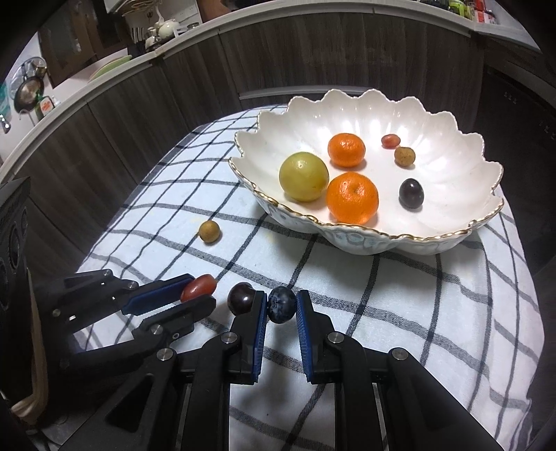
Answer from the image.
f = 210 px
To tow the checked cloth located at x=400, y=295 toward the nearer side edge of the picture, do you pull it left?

No.

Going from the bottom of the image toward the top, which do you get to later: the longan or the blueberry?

The longan.

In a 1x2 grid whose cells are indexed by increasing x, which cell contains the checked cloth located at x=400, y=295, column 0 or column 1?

Column 1.

